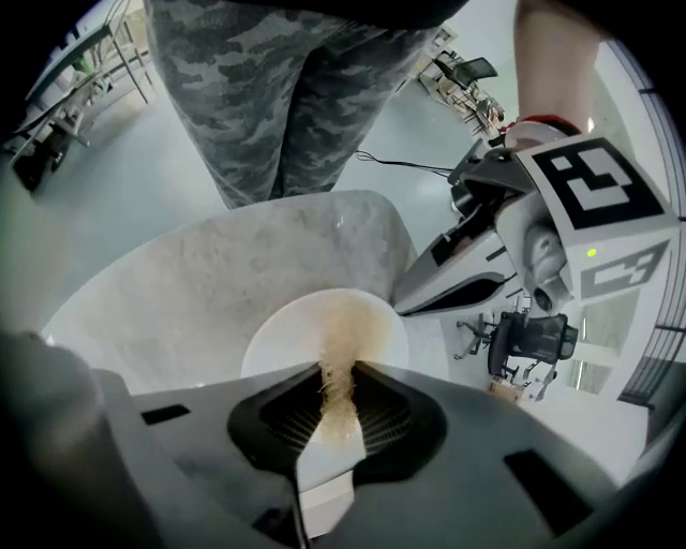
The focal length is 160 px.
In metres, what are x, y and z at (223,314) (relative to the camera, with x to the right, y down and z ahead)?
(-0.093, 0.028, 0.108)

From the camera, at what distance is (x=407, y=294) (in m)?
0.131

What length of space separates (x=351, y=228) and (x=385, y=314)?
8.6 cm

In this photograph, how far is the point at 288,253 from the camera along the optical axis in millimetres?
125

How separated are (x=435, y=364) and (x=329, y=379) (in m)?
0.190

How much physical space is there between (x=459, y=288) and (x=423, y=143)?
191.6 cm

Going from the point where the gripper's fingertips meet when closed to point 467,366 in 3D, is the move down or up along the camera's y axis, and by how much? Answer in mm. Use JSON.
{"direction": "down", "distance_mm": 1028}

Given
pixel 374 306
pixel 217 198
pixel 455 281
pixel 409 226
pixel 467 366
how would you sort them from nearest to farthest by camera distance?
pixel 455 281
pixel 374 306
pixel 217 198
pixel 409 226
pixel 467 366

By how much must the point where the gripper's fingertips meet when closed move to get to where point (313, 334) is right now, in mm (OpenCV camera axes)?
(-18, -6, 26)

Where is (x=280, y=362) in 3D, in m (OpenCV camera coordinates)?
(-0.053, 0.072, 0.124)

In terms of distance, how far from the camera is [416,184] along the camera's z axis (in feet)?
3.907

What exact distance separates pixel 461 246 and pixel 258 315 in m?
0.156

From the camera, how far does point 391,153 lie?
3.706ft

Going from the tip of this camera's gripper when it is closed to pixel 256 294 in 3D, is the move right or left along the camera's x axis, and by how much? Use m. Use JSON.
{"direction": "left", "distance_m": 0.060}

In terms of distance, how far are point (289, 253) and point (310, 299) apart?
0.133ft

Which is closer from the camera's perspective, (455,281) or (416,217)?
(455,281)

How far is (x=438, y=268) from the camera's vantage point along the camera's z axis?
0.104 meters

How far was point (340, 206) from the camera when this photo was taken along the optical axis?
14.0cm

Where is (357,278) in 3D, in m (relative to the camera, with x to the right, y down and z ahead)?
(0.013, 0.000, 0.148)

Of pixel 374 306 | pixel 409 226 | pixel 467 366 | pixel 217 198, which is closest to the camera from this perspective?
pixel 374 306

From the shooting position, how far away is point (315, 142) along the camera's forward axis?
278 millimetres

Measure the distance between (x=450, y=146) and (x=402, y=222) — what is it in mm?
2272

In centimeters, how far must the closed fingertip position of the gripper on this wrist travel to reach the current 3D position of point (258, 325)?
6.3

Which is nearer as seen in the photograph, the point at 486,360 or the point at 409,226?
the point at 409,226

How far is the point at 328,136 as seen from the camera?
10.42 inches

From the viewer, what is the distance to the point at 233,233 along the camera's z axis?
108mm

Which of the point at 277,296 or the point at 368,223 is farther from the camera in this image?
the point at 368,223
